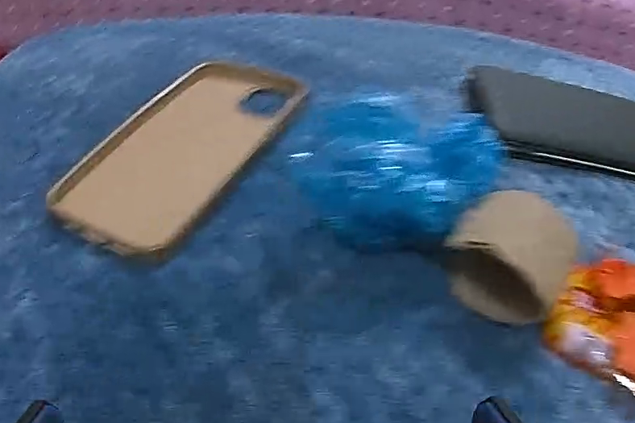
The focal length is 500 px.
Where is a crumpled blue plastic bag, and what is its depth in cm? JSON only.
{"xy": [395, 173], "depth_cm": 18.1}
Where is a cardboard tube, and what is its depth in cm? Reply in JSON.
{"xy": [512, 258], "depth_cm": 16.5}
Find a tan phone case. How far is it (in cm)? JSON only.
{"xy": [177, 161], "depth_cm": 24.3}
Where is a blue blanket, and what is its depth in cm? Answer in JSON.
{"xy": [185, 399], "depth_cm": 16.4}
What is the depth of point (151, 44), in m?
0.329
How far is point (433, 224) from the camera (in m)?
0.185
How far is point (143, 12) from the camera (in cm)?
83.1
